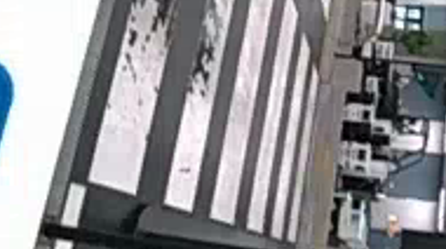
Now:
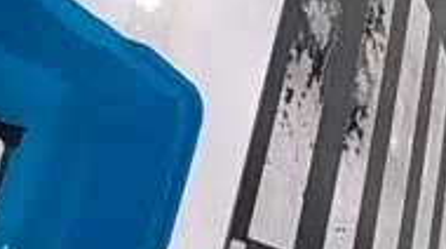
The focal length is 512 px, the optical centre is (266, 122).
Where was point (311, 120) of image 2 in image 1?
[154, 65]
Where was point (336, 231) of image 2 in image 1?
[180, 171]
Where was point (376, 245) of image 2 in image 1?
[219, 183]
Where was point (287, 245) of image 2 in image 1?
[130, 187]
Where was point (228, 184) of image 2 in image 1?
[50, 146]
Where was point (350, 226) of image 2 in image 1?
[195, 166]
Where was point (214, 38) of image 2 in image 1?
[33, 7]
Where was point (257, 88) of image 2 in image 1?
[80, 53]
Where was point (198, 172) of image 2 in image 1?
[17, 138]
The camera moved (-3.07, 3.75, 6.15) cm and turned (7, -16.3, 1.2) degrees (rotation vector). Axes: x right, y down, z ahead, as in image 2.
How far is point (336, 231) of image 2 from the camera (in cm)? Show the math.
Match in image 1: (180, 171)
Lens distortion: small
With the camera's turn undone = (180, 171) rotated by (-7, 16.3, -1.2) degrees = (328, 235)
Shift in x = 328 - 336 = -8 px, too small to triangulate
Estimated depth ≈ 269.9 cm
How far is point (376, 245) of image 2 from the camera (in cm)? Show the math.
Match in image 1: (219, 183)
Lens distortion: small
With the camera's turn undone = (219, 183) rotated by (-7, 16.3, -1.2) degrees = (369, 249)
Shift in x = 369 - 376 = -7 px, too small to triangulate
Estimated depth ≈ 328.0 cm
